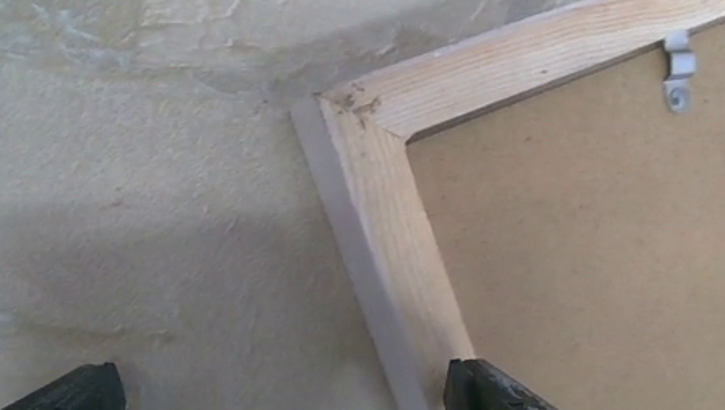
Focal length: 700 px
Could you tell me how far apart point (576, 41) and point (286, 396) really are?
11.4 cm
Which is closer to where the photo was taken from, point (38, 303) or point (547, 292)?
point (38, 303)
What's the z-distance of point (286, 396) from the camera?
16.2 cm
Which is more close to camera, point (468, 270) or point (121, 191)?
point (121, 191)
Looking at this photo, what's the depth of point (374, 350)?
17.0 cm
Work out how far point (121, 191) is from point (38, 303).
3.0 cm
Work out how far point (576, 41) is from the camera's viewpoint.
18.3 cm
How far apart, point to point, are point (374, 350) and point (468, 270)?
3.2 cm
